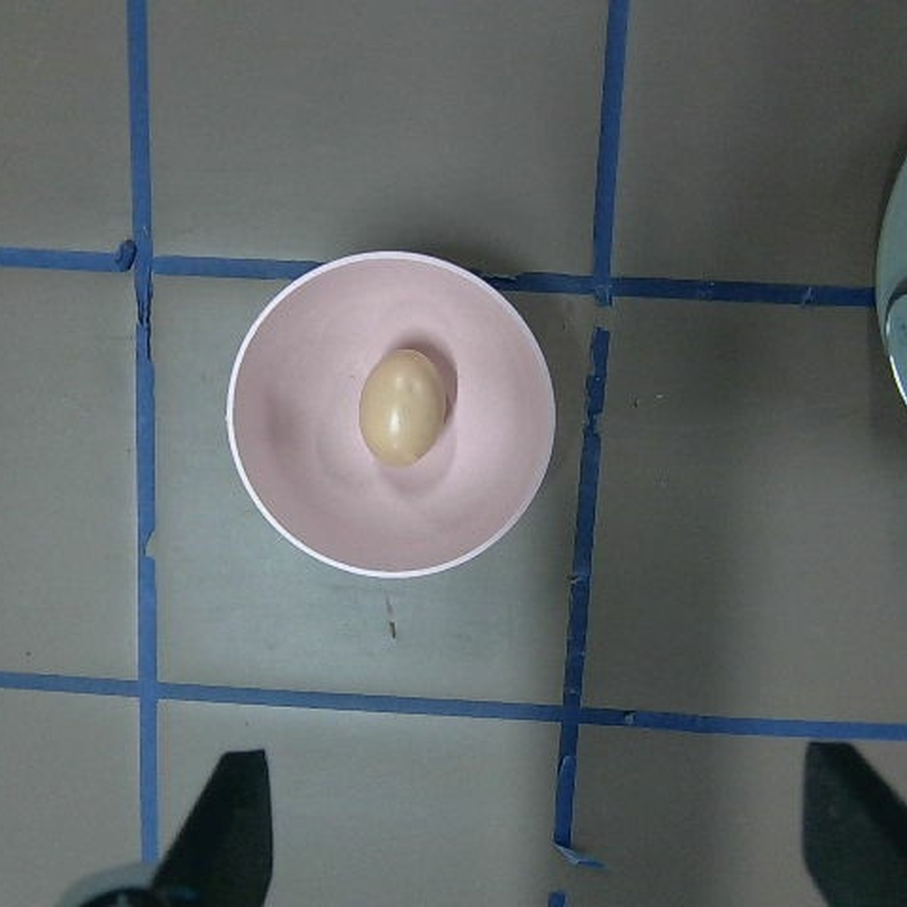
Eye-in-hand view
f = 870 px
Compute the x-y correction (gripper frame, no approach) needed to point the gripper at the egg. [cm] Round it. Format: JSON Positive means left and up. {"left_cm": 4, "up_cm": 5}
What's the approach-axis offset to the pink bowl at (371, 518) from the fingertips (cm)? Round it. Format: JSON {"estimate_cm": 29}
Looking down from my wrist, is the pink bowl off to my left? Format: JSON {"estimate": true}
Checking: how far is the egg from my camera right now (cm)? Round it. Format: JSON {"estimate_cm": 43}
